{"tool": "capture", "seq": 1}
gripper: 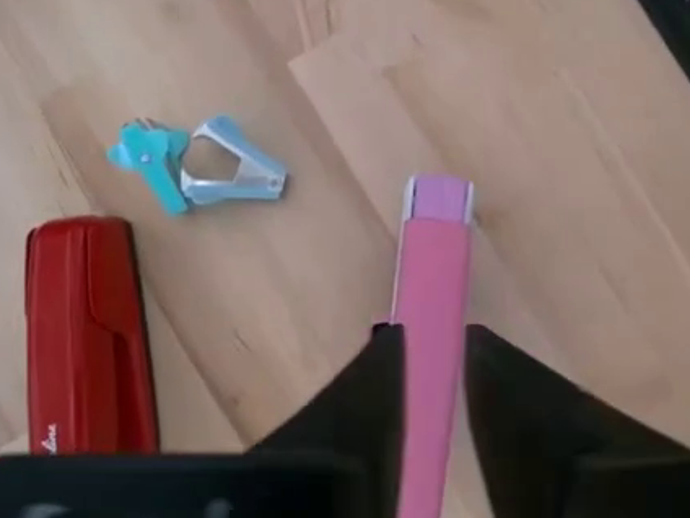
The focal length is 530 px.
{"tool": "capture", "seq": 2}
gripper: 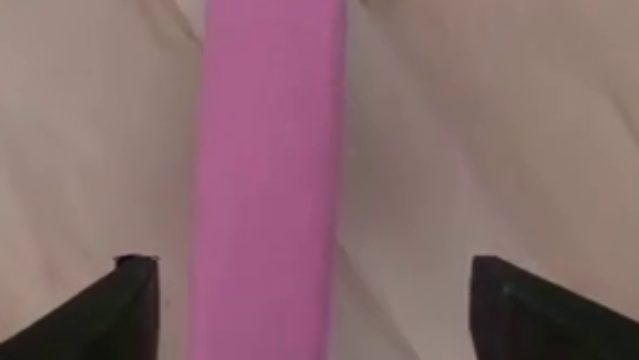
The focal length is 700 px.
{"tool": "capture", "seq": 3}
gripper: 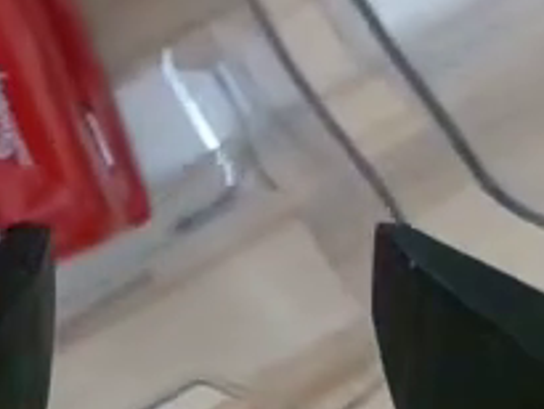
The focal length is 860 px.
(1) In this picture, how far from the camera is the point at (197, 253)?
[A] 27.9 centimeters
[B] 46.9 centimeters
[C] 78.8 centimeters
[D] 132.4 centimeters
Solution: [A] 27.9 centimeters
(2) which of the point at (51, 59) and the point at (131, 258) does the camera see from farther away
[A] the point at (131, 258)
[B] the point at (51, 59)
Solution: [A] the point at (131, 258)
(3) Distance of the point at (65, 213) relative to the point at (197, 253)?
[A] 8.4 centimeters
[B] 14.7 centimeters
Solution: [A] 8.4 centimeters
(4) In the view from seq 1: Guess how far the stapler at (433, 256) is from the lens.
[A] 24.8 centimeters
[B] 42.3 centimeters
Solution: [A] 24.8 centimeters
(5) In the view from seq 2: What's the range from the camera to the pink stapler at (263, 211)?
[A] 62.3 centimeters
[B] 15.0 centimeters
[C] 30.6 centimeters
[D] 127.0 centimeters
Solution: [B] 15.0 centimeters
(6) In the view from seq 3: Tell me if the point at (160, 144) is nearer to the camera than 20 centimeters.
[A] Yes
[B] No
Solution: [B] No
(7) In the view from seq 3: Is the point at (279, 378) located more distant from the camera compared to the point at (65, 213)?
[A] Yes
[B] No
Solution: [A] Yes
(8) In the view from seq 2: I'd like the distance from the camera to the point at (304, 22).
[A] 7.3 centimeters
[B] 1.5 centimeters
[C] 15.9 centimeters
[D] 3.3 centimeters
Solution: [C] 15.9 centimeters
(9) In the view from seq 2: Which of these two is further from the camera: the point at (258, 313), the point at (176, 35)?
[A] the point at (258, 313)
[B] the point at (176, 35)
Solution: [B] the point at (176, 35)
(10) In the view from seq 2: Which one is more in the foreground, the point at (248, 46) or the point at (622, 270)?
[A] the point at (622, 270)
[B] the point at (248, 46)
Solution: [B] the point at (248, 46)
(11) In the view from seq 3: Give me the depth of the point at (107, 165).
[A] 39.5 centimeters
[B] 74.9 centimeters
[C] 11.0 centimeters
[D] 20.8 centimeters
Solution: [D] 20.8 centimeters
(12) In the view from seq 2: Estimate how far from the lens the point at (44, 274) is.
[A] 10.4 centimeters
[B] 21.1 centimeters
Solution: [B] 21.1 centimeters
